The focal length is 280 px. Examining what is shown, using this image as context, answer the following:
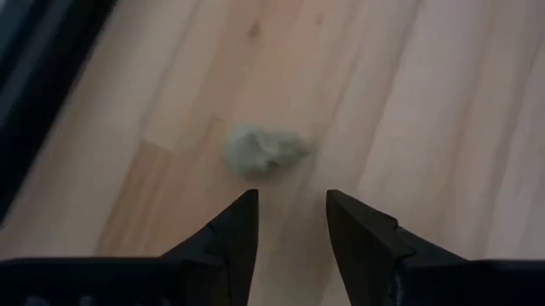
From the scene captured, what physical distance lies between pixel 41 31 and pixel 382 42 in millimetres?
135

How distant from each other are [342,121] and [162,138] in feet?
0.245

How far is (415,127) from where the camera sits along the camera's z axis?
0.114 m

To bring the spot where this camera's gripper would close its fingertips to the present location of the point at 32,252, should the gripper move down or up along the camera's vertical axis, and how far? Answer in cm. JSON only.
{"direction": "down", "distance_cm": 1.9}

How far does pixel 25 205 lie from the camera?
0.109m

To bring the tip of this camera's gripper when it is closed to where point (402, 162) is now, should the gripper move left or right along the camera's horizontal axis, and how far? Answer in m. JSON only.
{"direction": "right", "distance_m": 0.042}

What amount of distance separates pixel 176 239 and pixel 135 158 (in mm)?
37

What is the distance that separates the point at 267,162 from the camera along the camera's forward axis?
0.366 ft

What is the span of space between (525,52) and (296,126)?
0.105 meters

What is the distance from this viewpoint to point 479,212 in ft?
0.359

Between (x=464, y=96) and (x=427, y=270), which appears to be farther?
(x=464, y=96)

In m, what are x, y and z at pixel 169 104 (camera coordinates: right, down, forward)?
(-0.044, -0.022, 0.115)

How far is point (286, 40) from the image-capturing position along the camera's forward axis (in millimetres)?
119

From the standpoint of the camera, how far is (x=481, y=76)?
0.383ft

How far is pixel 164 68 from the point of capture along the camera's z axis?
117 mm

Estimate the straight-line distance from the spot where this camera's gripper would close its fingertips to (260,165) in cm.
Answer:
2.2

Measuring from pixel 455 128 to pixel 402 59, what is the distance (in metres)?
0.036

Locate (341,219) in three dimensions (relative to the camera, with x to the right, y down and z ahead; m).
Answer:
(0.022, 0.021, 0.088)

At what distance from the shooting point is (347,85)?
0.381 ft

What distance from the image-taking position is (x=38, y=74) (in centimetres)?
10.4

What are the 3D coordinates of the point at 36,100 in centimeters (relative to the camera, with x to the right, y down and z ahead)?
(-9.4, -2.2, 10.8)

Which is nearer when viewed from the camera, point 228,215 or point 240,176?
point 228,215

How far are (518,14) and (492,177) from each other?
7.4 centimetres

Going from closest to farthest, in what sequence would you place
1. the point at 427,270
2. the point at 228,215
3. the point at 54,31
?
the point at 427,270 < the point at 228,215 < the point at 54,31

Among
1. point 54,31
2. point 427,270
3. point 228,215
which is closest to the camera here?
point 427,270

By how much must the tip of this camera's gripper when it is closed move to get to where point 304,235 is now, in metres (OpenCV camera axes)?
(0.002, 0.012, -0.001)
